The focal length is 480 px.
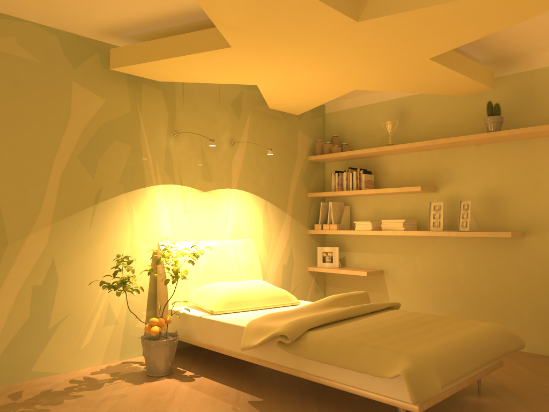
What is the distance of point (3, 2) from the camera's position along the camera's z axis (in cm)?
294

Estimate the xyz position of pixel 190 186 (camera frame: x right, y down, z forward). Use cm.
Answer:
(-72, -16, 409)

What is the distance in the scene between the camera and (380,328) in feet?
9.10

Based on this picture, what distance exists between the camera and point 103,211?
3539 mm

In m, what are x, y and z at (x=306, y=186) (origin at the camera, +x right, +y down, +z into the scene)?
(0.35, -0.21, 5.17)

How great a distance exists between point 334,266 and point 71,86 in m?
3.05

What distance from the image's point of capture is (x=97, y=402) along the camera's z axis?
2.75 meters

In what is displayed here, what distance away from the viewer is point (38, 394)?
2890 millimetres

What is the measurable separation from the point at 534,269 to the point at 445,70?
1767 millimetres

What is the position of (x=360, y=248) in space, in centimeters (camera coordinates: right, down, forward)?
(91, 45, 504)

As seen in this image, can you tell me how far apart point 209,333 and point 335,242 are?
2.34 metres

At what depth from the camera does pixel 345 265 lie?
17.0 ft

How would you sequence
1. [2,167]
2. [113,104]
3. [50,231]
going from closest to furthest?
[2,167]
[50,231]
[113,104]

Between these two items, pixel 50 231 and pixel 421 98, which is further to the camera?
pixel 421 98

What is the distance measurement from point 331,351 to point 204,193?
6.99ft

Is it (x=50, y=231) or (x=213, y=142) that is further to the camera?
(x=213, y=142)

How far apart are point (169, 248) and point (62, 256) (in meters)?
0.81

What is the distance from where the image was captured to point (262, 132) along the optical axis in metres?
4.72

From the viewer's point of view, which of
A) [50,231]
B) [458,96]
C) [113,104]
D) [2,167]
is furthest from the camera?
[458,96]

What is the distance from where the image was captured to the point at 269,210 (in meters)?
4.76

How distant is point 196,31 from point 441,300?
124 inches

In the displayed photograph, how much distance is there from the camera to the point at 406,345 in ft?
7.79
